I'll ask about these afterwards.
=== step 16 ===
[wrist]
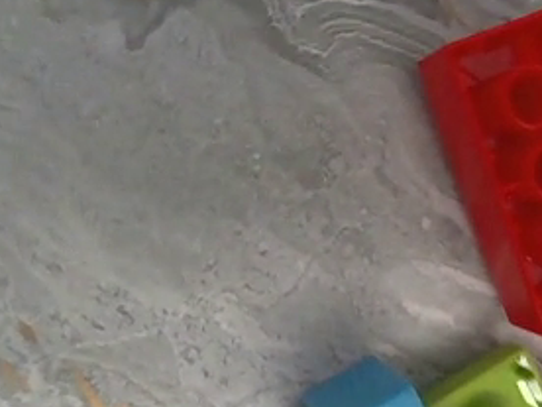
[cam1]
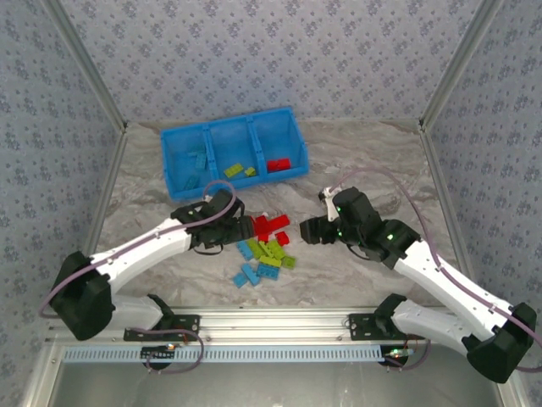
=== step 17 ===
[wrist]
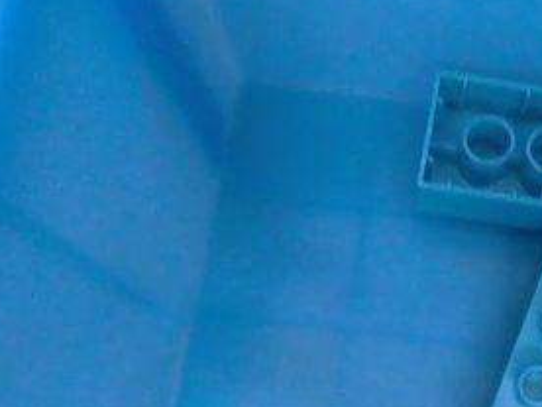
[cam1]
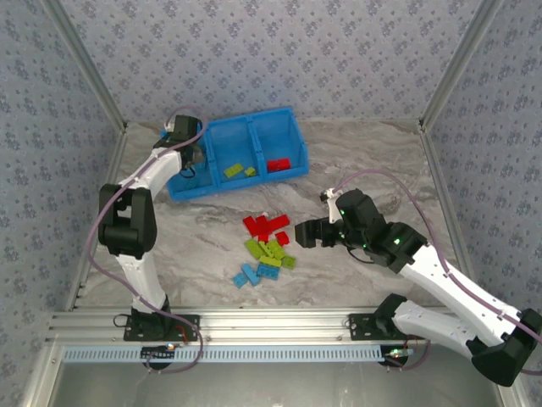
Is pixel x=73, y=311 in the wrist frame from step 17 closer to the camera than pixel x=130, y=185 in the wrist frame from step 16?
yes
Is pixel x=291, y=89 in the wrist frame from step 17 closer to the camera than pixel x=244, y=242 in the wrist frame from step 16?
no
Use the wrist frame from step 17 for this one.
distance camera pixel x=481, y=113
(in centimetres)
19.7 cm
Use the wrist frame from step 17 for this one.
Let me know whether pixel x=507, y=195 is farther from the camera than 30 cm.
no
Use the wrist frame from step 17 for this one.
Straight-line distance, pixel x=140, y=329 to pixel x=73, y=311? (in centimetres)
3.2 cm
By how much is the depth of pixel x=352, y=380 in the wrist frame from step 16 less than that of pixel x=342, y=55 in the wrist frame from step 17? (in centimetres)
3.8 cm
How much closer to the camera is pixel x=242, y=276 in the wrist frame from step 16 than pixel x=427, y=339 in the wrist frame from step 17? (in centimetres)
2.6 cm
